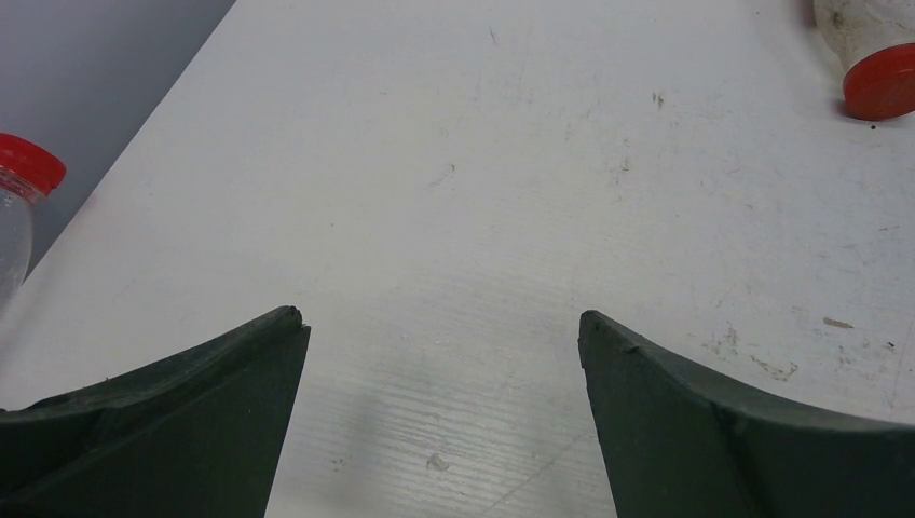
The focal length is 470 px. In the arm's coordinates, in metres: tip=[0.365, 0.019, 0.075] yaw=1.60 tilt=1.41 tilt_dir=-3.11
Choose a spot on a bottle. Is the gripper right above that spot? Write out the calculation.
Bottle: at (865, 26)
Spot straight below the gripper: (445, 378)
Error right in the picture ≈ 0.248 m
Error up in the picture ≈ 0.203 m
Picture right, in the arm's axes = (cos(yaw), sin(yaw)) = (cos(1.60), sin(1.60)) = (-0.029, 1.000)
Picture up, in the arm's axes = (-sin(yaw), cos(yaw)) = (-1.000, -0.029)
Move = error right * picture right + error up * picture up = 0.248 * (-0.029, 1.000) + 0.203 * (-1.000, -0.029) = (-0.210, 0.242) m
Target = tip + move = (0.365, 0.019) + (-0.210, 0.242) = (0.155, 0.261) m
Length of the move = sqrt((-0.210)^2 + 0.242^2) = 0.320 m
Lined up (within 0.02 m)? 0.320 >= 0.02, so no
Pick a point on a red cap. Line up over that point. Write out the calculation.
Red cap: at (878, 86)
Spot straight below the gripper: (445, 378)
Error right in the picture ≈ 0.237 m
Error up in the picture ≈ 0.154 m
Picture right, in the arm's axes = (cos(yaw), sin(yaw)) = (cos(1.60), sin(1.60)) = (-0.029, 1.000)
Picture up, in the arm's axes = (-sin(yaw), cos(yaw)) = (-1.000, -0.029)
Move = error right * picture right + error up * picture up = 0.237 * (-0.029, 1.000) + 0.154 * (-1.000, -0.029) = (-0.161, 0.233) m
Target = tip + move = (0.365, 0.019) + (-0.161, 0.233) = (0.204, 0.252) m
Length of the move = sqrt((-0.161)^2 + 0.233^2) = 0.283 m
Lined up to begin with (within 0.02 m)? 0.283 >= 0.02, so no
